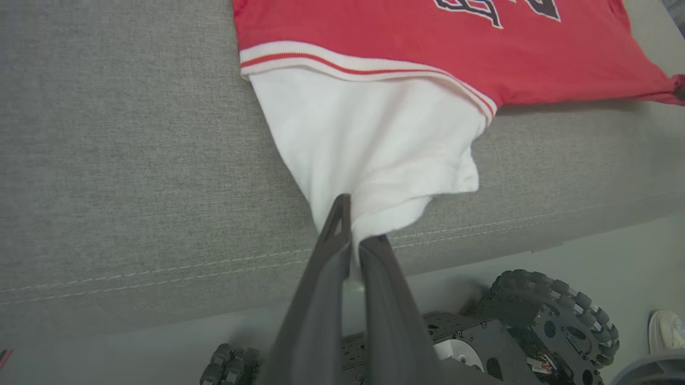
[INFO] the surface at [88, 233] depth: 5.0 in
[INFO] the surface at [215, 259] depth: 5.8 in
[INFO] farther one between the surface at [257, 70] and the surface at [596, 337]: The surface at [596, 337]
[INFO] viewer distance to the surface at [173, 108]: 5.6 in
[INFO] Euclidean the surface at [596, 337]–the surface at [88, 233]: 24.9 in
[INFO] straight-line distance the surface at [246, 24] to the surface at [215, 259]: 5.4 in
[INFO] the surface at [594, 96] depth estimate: 9.2 in
